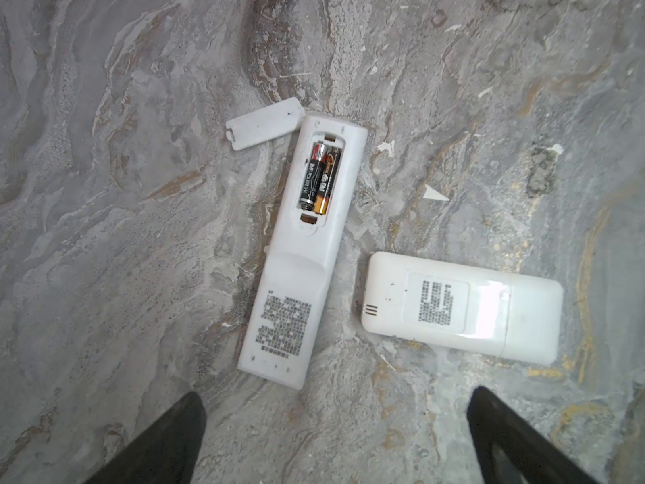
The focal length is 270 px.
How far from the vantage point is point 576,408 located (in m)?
0.17

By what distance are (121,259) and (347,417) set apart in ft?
0.70

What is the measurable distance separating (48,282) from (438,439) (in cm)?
33.0

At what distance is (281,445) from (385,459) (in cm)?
7.6

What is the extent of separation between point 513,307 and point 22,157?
0.41m

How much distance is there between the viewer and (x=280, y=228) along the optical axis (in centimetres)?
19.5

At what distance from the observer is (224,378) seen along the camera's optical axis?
20.9 centimetres

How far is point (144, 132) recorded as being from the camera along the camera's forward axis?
0.24 meters

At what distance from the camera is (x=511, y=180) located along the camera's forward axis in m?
0.20

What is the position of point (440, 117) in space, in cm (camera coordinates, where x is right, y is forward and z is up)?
(9.1, 20.6, 8.9)

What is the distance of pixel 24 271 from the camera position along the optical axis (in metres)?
0.24

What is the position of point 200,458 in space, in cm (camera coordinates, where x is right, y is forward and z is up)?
(-9.2, 20.6, -15.3)

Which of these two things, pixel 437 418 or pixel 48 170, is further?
pixel 48 170

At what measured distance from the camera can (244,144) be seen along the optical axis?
215 millimetres

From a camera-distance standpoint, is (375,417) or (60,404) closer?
(375,417)

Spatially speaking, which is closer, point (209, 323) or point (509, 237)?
point (509, 237)

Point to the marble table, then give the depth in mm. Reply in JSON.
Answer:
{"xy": [82, 210], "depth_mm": 239}

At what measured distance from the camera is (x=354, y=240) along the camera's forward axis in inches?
8.12
